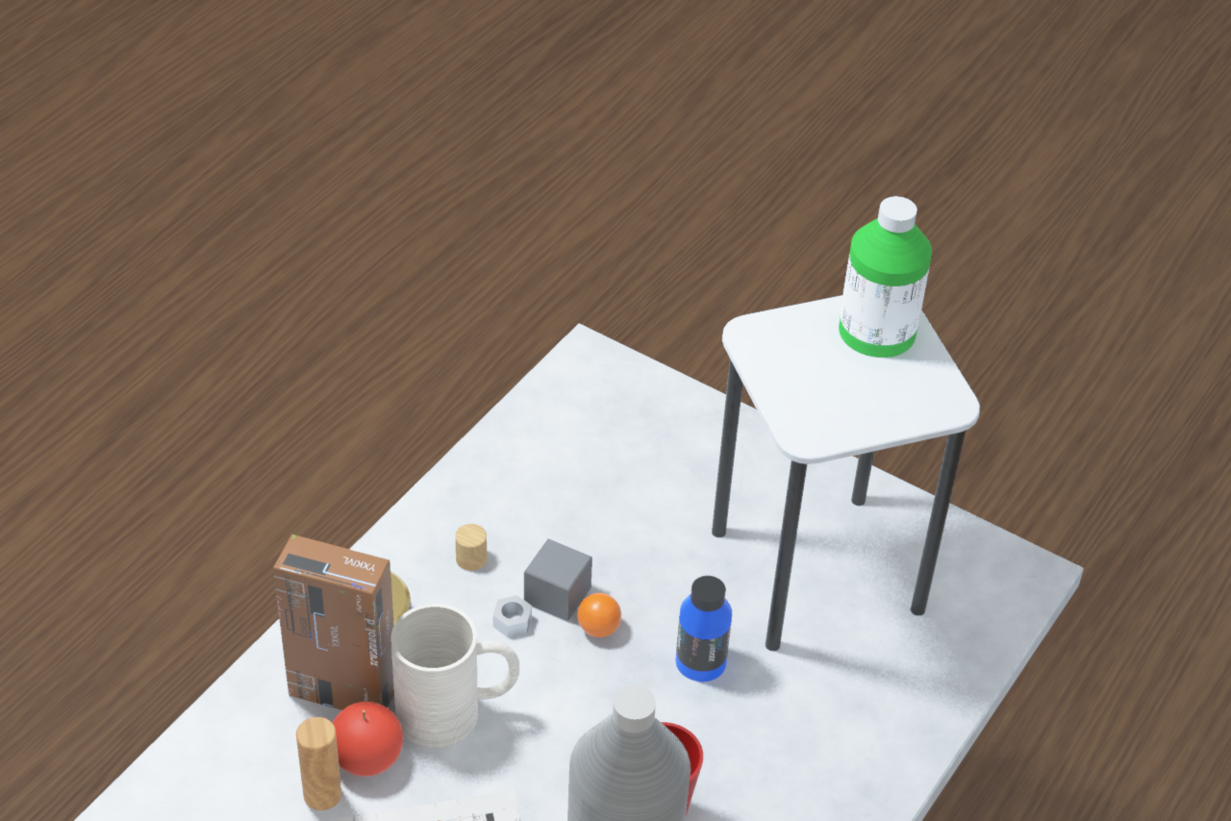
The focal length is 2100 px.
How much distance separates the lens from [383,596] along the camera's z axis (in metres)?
1.733

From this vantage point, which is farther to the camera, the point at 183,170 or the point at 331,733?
the point at 183,170

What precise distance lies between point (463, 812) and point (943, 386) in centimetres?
54.0

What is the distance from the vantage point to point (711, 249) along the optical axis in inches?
127.43

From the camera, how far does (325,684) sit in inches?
71.25

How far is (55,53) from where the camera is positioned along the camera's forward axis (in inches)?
138.83

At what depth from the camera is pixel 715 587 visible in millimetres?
1812

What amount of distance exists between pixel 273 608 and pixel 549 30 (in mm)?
1333

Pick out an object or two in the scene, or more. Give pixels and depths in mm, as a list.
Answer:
- block [558,580]: 1884 mm
- ball [599,614]: 1871 mm

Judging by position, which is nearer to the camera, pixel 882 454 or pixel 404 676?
pixel 404 676

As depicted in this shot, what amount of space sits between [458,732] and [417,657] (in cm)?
7.4

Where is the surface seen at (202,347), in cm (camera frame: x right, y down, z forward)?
(-59.9, -9.1, 304.3)

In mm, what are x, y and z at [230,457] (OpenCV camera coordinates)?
(-532, 64, 2894)

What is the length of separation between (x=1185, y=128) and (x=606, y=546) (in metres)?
1.896

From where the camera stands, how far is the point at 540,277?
317.7 centimetres

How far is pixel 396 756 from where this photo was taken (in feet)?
5.798

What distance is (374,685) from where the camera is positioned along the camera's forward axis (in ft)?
5.872

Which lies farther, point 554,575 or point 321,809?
point 554,575
